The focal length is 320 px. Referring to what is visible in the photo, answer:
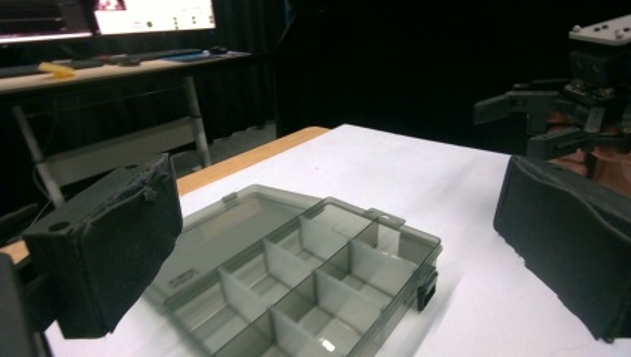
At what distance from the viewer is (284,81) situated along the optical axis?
1.55m

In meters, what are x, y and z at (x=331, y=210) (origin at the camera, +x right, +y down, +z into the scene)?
(0.017, 0.035, 0.361)

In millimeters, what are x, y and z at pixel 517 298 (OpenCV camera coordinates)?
(174, 103, 277)

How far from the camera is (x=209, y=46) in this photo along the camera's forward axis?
2.22 m

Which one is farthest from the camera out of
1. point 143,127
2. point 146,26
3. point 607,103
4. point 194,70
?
point 143,127

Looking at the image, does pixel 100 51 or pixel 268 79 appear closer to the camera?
pixel 100 51

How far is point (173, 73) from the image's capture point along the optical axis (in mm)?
1238

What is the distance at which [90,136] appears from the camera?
178.0cm

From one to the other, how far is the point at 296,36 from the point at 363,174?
1060 millimetres

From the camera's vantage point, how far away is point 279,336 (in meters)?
0.23

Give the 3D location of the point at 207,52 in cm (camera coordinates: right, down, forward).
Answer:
(-54.0, -63.0, 160.9)

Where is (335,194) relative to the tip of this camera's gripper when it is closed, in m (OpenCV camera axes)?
(0.023, 0.026, 0.347)

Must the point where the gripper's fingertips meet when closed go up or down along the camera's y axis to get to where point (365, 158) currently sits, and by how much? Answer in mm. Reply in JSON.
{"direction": "up", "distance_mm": 31}

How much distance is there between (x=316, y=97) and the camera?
139.1 cm

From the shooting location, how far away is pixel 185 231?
37.8 centimetres

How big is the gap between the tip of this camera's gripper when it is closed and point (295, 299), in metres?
0.17

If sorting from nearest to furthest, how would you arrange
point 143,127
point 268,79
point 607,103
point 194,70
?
point 607,103, point 194,70, point 143,127, point 268,79

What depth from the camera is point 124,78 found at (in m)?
1.10

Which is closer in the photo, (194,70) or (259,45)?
(194,70)

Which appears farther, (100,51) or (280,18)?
(280,18)

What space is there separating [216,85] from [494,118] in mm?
2422

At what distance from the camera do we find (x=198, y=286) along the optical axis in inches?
10.12

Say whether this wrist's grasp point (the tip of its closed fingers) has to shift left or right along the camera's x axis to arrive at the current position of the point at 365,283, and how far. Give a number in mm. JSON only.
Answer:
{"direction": "right", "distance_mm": 41}

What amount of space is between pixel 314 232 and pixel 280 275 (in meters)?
0.05

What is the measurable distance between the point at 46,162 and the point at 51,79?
20.90 inches

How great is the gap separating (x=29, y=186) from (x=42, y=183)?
4.9cm

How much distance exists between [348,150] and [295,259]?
0.36m
